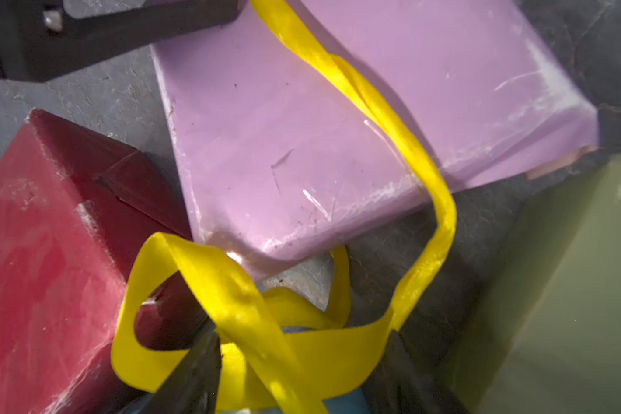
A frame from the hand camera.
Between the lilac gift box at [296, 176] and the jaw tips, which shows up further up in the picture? the lilac gift box at [296, 176]
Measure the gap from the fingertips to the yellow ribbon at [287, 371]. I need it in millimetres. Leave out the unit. 10
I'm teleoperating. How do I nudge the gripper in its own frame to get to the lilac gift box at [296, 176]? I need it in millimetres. left by 2, then up by 44, then forward by 30
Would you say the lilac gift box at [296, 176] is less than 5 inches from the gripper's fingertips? yes
